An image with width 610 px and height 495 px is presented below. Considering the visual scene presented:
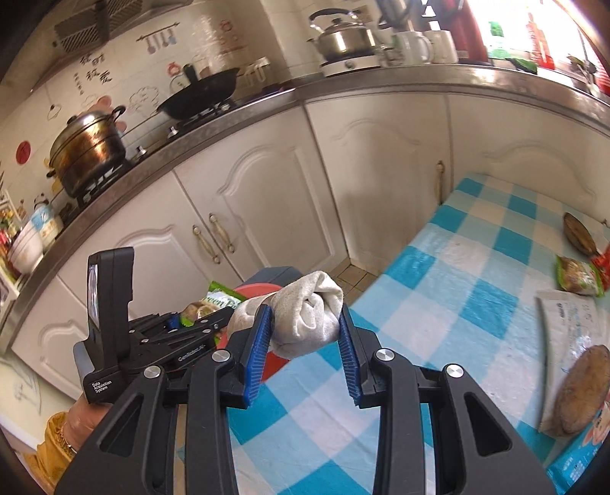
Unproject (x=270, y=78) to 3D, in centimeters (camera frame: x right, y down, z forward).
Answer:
(-15.2, -73.4, 78.6)

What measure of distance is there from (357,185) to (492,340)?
58.8cm

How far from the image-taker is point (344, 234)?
3.008ft

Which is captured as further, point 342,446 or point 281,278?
point 281,278

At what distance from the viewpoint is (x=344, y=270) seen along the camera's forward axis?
3.452 feet

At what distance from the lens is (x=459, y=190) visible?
0.329 meters

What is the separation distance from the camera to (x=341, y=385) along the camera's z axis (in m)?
0.174

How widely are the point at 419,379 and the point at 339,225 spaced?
2.765ft

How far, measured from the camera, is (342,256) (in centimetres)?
96.3

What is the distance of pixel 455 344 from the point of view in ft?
0.544

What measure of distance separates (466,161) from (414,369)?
466 mm

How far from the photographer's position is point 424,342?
17.9 centimetres

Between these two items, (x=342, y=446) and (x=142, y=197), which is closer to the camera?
(x=342, y=446)

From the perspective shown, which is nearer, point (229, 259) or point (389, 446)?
point (389, 446)

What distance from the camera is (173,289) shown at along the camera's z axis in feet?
1.823

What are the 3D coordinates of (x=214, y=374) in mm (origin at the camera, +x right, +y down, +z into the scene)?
(-30, 39, 63)

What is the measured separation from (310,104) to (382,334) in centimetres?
62.8

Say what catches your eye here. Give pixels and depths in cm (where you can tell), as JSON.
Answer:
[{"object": "rolled grey sock", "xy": [309, 320], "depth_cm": 10.3}, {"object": "worktop", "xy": [439, 305], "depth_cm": 20.1}, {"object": "basin", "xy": [256, 291]}]
